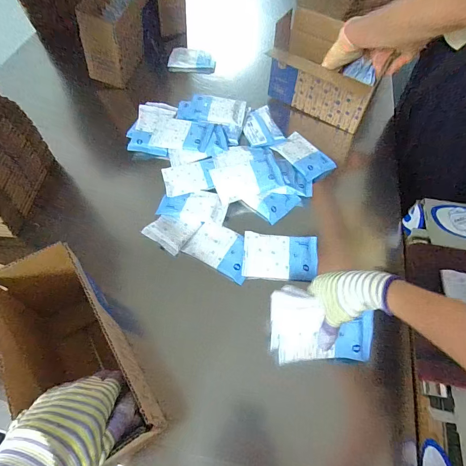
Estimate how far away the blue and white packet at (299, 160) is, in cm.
66.3
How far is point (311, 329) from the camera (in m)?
0.43
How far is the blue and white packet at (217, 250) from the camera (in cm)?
55.5
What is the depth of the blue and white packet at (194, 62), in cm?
87.9
